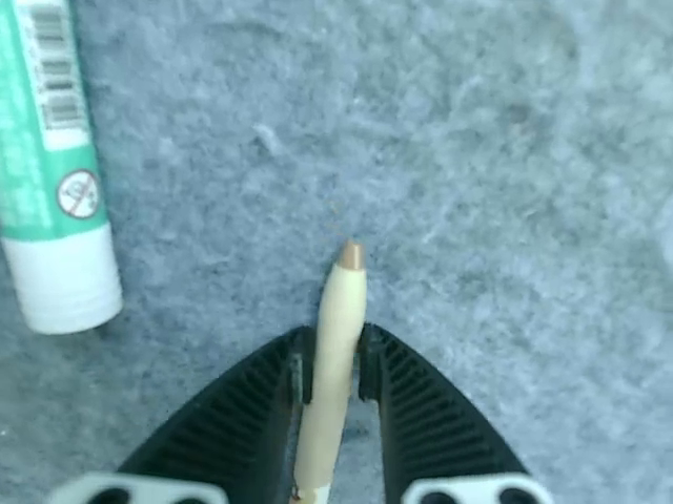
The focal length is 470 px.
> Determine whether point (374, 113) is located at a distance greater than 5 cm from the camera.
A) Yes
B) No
A
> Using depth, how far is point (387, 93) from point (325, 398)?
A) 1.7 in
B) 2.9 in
B
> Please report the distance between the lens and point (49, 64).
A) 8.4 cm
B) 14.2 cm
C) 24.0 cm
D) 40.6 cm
A
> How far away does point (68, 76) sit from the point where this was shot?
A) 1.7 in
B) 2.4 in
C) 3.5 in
C
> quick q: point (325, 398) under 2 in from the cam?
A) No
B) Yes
A
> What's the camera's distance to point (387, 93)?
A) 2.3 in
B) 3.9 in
B
